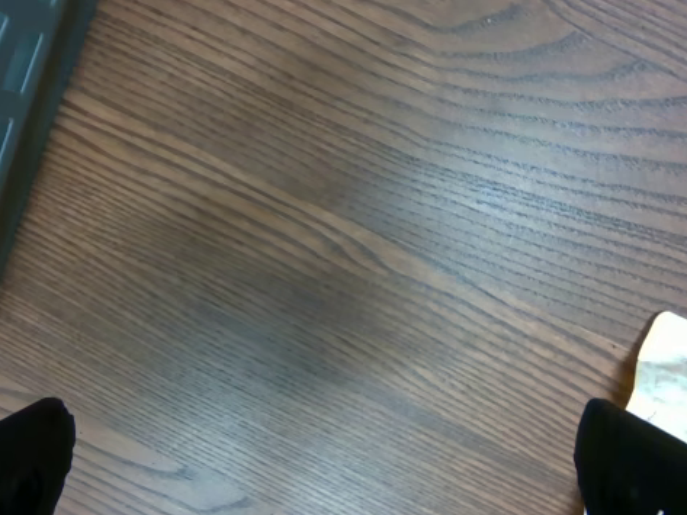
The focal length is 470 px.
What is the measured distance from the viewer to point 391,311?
0.785 feet

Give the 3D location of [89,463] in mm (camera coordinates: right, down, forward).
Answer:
(-144, 117, 257)

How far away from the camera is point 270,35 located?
0.729ft

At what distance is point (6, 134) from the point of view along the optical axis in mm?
184

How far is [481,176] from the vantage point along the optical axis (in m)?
0.23

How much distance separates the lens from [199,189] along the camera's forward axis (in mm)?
233

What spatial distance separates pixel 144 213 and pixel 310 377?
0.12 m

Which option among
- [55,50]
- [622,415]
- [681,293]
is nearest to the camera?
[622,415]

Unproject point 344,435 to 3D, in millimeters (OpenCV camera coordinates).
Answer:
(1, 95, 249)

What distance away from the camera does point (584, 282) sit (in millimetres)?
234

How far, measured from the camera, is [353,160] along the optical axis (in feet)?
0.75

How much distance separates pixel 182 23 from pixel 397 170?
0.412 feet

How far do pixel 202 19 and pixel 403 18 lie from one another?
95 millimetres

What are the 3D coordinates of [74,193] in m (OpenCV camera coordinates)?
(-0.139, -0.033, 0.236)

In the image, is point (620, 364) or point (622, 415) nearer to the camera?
point (622, 415)

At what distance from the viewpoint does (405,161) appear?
229 millimetres

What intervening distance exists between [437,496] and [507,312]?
0.11 metres

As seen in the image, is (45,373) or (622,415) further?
(45,373)

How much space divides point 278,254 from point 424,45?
0.398ft

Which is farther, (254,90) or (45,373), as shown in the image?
(45,373)

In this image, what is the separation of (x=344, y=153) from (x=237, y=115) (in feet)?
0.18

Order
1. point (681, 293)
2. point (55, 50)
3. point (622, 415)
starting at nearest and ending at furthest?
point (622, 415) → point (55, 50) → point (681, 293)

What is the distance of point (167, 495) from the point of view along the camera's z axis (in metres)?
0.26
